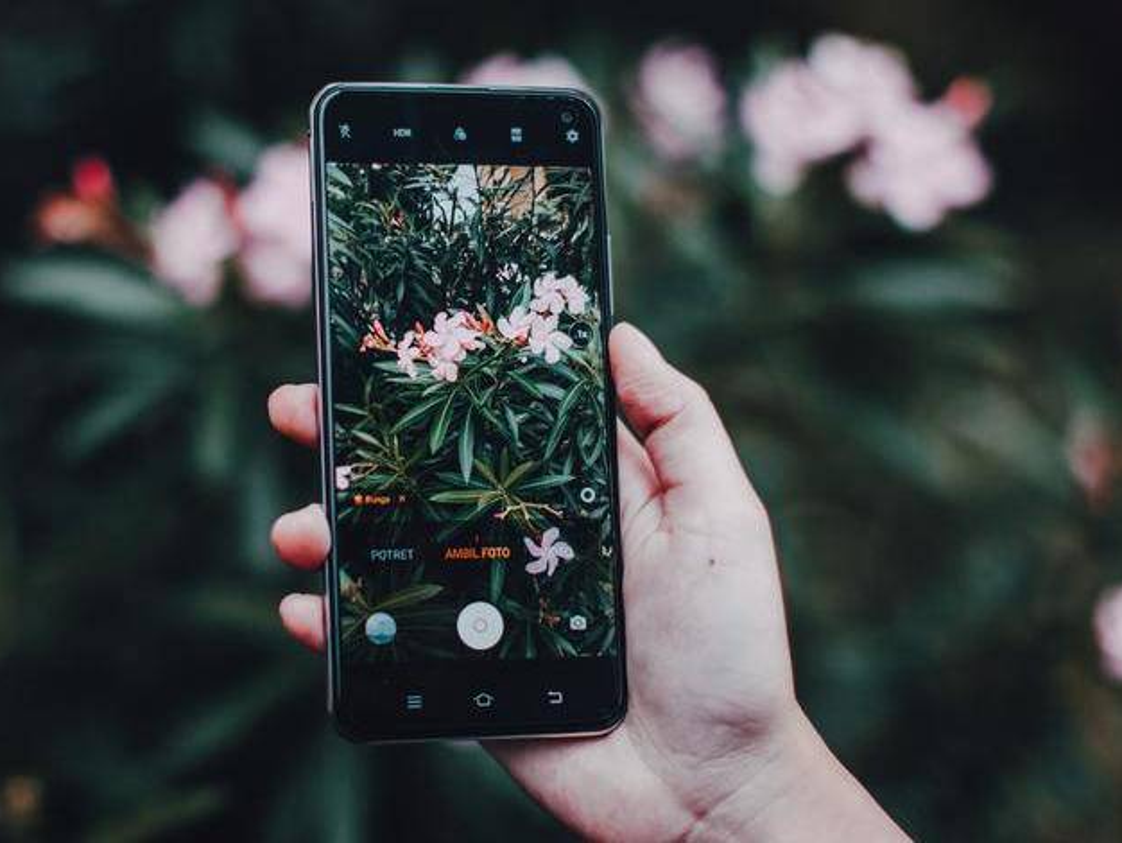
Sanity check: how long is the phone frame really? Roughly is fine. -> 0.17 m.
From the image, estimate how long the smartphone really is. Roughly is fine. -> 0.17 m.
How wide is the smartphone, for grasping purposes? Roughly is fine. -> 0.08 m.
